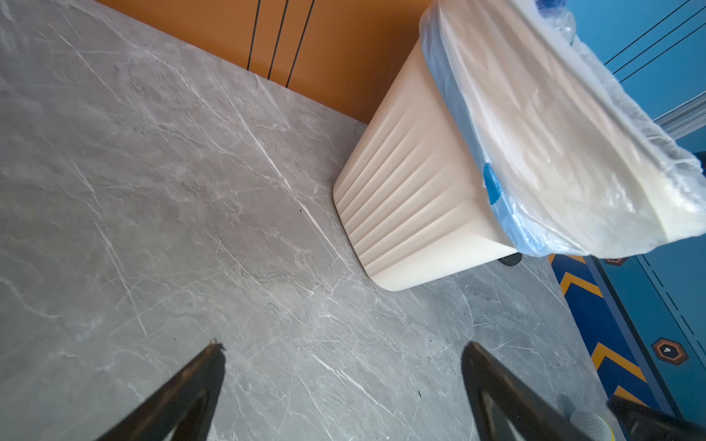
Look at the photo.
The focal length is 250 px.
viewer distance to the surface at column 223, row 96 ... 392 mm
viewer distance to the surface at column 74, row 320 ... 212 mm
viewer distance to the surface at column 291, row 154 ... 405 mm
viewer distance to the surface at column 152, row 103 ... 332 mm
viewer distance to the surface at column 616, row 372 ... 564 mm
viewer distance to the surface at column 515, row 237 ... 182 mm
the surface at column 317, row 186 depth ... 401 mm
